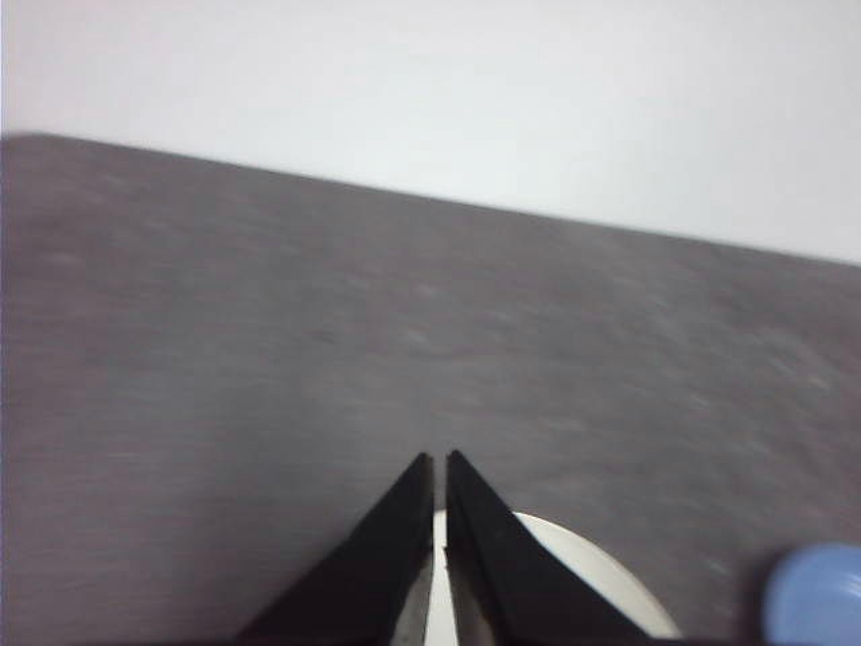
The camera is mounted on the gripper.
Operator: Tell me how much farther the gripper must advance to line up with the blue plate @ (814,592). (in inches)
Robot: 8.2 in
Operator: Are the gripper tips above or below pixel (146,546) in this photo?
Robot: above
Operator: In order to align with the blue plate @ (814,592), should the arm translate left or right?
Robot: right
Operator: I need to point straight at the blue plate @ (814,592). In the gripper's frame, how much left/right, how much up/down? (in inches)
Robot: 9.6 in right; 9.2 in down
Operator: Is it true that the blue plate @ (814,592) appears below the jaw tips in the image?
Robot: yes
